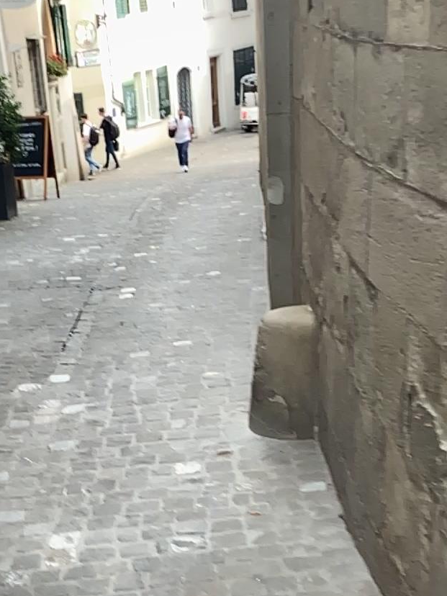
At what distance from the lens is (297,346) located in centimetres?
440

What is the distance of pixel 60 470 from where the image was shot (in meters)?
4.14

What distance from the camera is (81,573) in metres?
3.32

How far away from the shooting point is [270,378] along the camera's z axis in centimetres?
446

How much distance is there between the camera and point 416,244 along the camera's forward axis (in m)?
2.65

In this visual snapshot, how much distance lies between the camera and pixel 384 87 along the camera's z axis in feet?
9.45

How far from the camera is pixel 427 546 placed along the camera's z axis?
8.69 feet

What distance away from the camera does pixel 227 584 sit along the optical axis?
318cm
